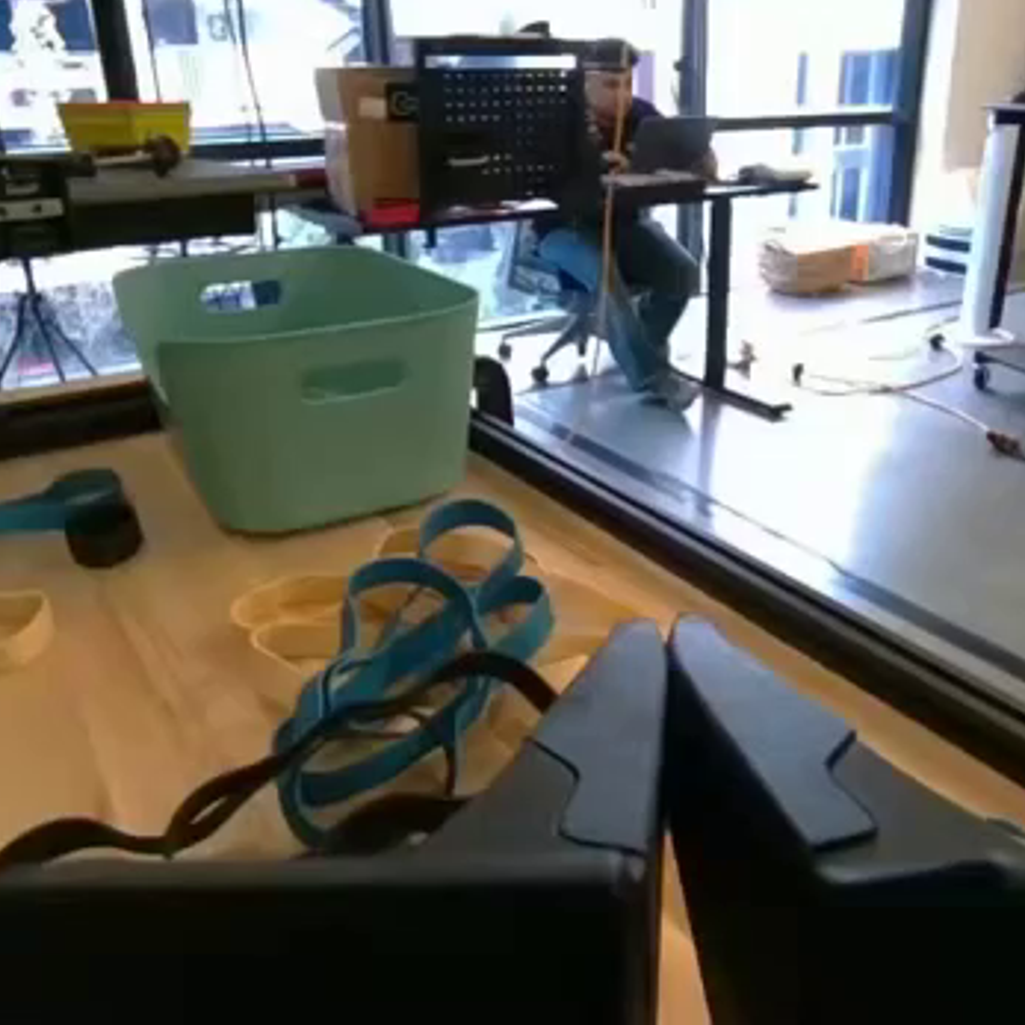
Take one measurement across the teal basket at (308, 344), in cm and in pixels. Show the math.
Physical size ≈ 16.8 cm
Opposite edges: (158, 401), (470, 375)
Size in pixels = √((470 - 158)² + (401 - 375)²) = 313 px
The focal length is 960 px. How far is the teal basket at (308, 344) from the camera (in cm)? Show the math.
Distance from the camera = focal length · physical size / size in pixels = 960 · 16.8 / 313 = 51.5 cm
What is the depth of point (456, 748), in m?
0.339
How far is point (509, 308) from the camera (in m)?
3.975
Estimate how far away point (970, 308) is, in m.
4.058
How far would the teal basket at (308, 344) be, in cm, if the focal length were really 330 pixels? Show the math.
Distance from the camera = focal length · physical size / size in pixels = 330 · 16.8 / 313 = 17.7 cm
